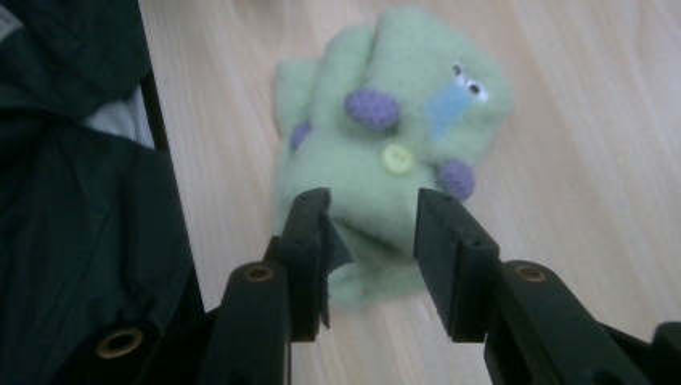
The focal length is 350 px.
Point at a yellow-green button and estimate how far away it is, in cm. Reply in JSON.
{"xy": [399, 158], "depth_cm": 14.2}
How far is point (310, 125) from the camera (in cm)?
15.2
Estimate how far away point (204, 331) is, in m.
0.061
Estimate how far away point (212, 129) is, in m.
0.171
